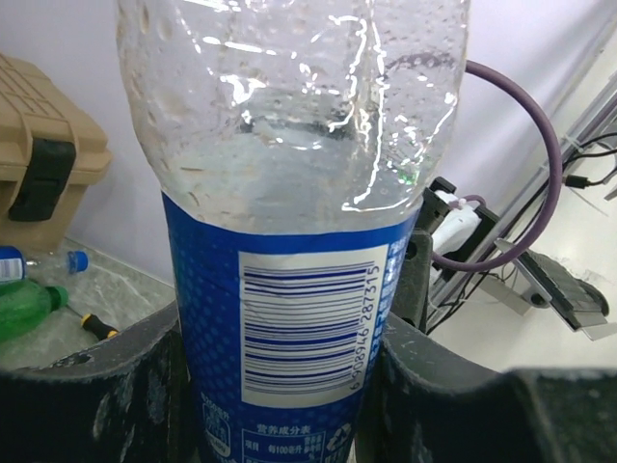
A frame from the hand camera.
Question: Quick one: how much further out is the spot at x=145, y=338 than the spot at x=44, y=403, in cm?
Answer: Around 4.1 cm

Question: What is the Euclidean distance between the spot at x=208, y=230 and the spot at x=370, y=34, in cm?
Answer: Around 3.9 cm

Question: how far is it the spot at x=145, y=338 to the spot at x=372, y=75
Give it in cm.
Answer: Around 6.8 cm

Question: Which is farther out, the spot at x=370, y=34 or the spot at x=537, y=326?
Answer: The spot at x=537, y=326

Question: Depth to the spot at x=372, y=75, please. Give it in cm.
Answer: Around 6.4 cm

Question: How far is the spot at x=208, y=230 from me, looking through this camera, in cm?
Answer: Around 6.7 cm

